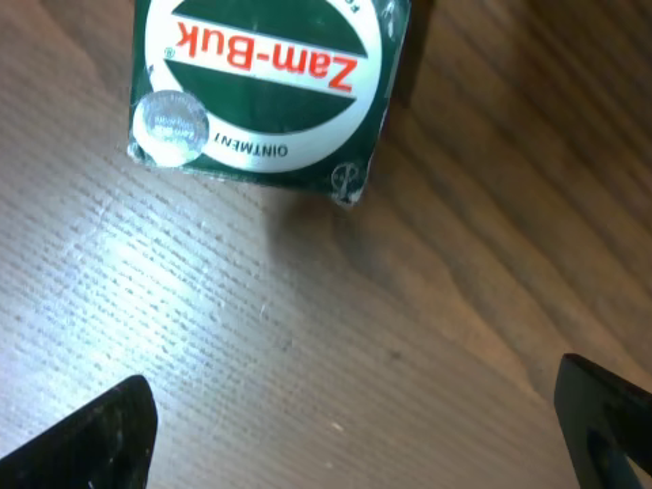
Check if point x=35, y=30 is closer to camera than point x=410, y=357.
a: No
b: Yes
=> b
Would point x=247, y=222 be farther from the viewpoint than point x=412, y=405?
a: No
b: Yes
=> a
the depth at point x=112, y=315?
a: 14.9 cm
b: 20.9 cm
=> a
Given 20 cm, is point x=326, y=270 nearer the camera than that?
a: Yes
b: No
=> a
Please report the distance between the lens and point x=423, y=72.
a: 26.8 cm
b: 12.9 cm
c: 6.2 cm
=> b
